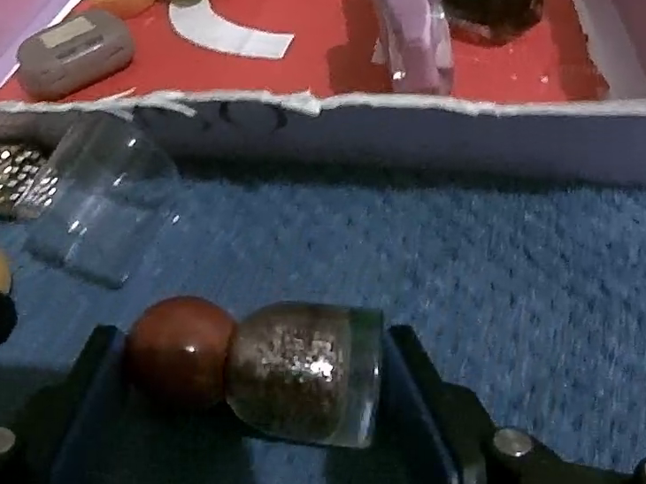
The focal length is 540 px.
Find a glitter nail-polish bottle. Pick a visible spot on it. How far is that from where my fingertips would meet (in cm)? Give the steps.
Where the fingertips would meet: pixel (255, 349), depth ≈ 12.9 cm
Glitter nail-polish bottle: pixel (305, 365), depth ≈ 10.5 cm
Ahead = object depth − fingertip depth = 10.5 − 12.9 = -2.4 cm
Right of the fingertips ≈ 1.0 cm
Down from the fingertips ≈ -0.3 cm
Total distance = √(ahead² + right² + down²) = √((-2.4)² + 1.0² + (-0.3)²) = 2.6 cm
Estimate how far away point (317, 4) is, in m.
0.232
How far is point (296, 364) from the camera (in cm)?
10.5
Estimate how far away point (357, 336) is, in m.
0.108
